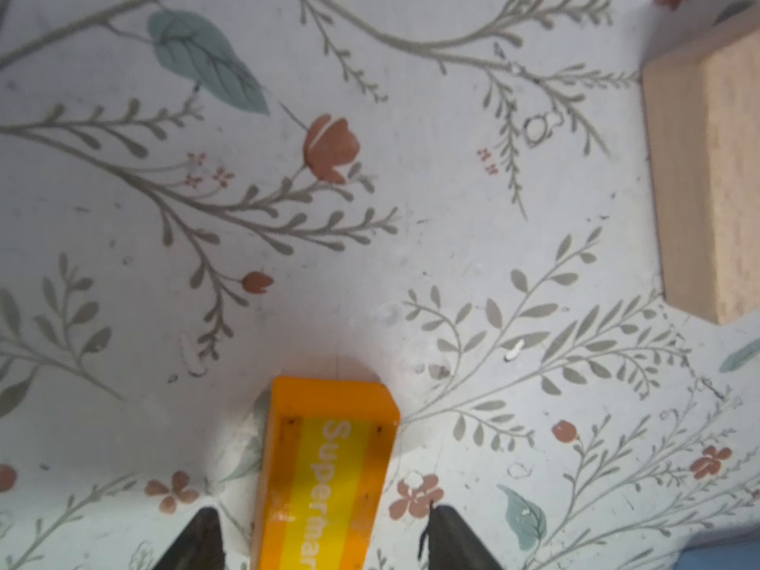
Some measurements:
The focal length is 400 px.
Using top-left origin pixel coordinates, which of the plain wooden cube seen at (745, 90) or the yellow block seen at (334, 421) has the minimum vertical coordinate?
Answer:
the plain wooden cube
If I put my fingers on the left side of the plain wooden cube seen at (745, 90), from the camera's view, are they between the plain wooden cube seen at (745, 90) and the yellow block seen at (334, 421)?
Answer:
yes
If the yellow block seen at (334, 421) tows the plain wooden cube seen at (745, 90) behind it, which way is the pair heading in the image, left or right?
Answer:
left
